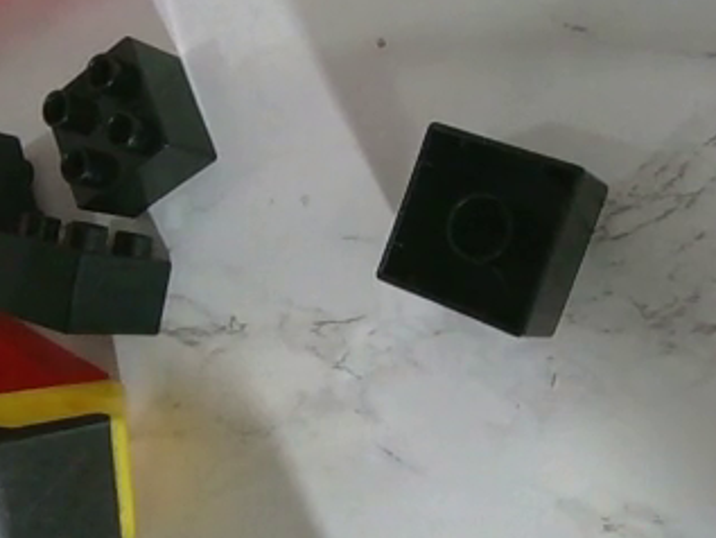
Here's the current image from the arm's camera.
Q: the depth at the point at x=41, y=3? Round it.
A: 26 cm.
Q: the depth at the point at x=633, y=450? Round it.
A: 17 cm.
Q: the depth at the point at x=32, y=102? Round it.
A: 26 cm.
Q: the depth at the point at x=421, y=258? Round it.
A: 17 cm.
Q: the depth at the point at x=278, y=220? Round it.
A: 21 cm.
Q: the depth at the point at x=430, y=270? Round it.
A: 17 cm.
